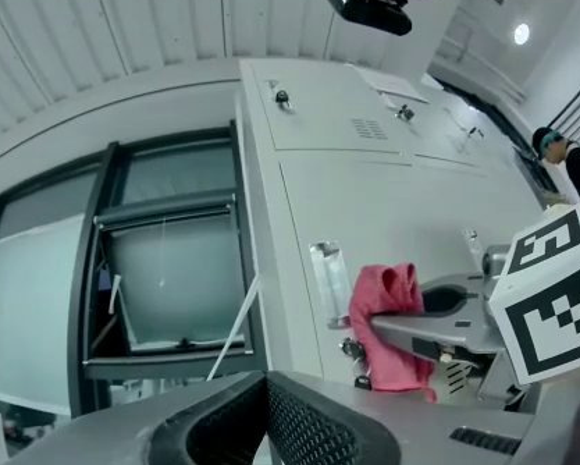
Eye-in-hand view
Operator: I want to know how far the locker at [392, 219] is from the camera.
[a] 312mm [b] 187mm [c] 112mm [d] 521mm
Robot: a
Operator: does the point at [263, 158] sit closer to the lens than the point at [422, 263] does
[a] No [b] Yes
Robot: a
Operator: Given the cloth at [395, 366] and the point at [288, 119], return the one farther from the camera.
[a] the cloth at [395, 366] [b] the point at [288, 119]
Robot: b
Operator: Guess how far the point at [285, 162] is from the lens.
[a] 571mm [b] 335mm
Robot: b
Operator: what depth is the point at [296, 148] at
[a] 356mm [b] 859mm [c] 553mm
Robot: a
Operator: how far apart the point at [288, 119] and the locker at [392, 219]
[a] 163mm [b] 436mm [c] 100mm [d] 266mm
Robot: d
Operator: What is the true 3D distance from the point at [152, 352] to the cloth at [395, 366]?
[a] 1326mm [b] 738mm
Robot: a
